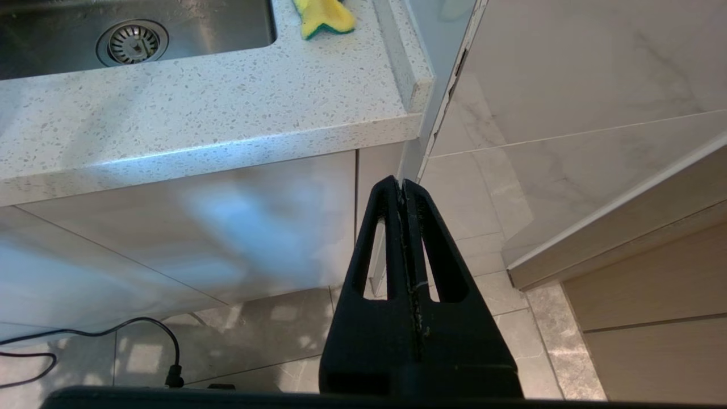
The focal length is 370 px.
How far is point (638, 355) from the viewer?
699 millimetres

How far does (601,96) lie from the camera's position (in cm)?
28.5

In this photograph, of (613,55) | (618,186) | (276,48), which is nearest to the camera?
(613,55)

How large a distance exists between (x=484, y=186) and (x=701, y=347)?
19.79 inches

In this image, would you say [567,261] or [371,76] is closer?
[371,76]

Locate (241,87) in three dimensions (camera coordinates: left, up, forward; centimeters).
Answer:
(10.6, 10.1, 30.8)

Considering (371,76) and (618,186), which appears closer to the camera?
(371,76)

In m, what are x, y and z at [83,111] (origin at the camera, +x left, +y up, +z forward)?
(0.231, 0.078, 0.295)

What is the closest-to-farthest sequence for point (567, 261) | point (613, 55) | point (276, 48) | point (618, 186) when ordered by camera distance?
point (613, 55)
point (276, 48)
point (618, 186)
point (567, 261)

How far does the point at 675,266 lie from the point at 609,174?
0.912 ft

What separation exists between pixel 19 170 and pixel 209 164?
0.14m

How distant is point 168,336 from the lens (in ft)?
2.78

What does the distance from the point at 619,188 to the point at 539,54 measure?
1.202 ft

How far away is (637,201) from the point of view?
0.51m

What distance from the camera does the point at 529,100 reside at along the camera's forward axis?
27.3 cm

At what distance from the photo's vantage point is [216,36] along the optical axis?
15.29 inches

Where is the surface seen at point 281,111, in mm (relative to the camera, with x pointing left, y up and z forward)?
(69, 78, 296)

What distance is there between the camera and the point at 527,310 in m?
0.87

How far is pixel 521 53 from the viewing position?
22.6 centimetres

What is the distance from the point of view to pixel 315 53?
33.8cm

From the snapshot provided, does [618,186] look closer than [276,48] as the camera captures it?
No

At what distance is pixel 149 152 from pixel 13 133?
0.12 m

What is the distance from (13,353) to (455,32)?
1.13 metres
